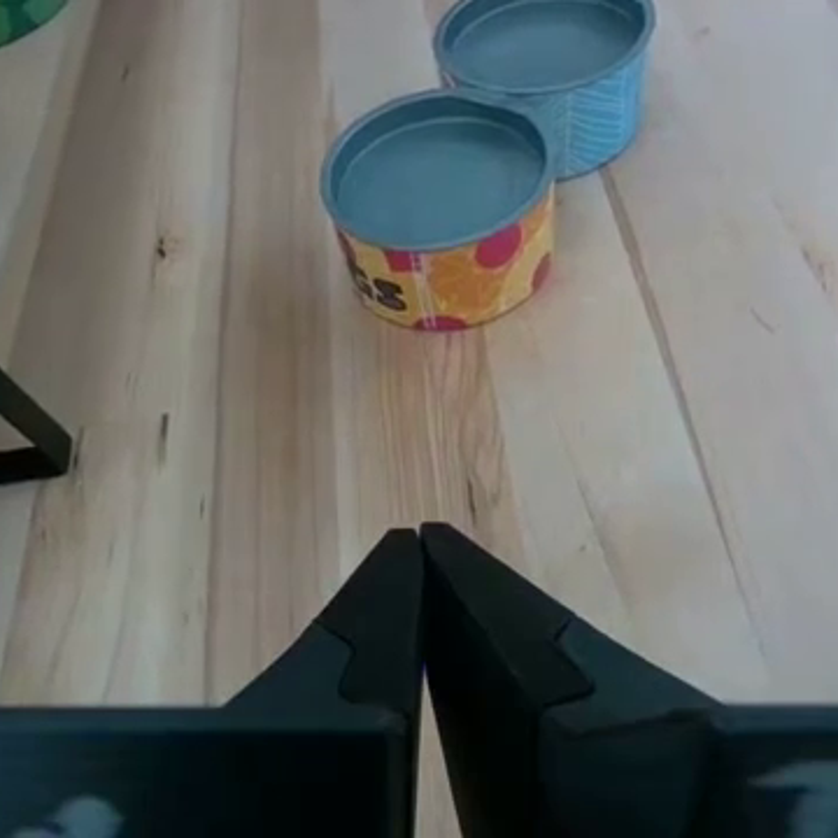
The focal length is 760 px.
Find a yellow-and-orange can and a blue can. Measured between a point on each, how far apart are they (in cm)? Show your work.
Yellow-and-orange can: pixel (438, 182), depth ~ 21.0 cm
Blue can: pixel (552, 54), depth ~ 23.0 cm
Gap across the image ~ 6.0 cm
Depth gap = 23.0 - 21.0 = 2.0 cm
Straight-line distance = sqrt(gap across the image**2 + depth gap**2) = sqrt(6.0**2 + 2.0**2) = 6.3 cm
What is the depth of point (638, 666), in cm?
6.5
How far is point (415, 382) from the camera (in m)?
0.209
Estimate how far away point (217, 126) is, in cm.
29.4
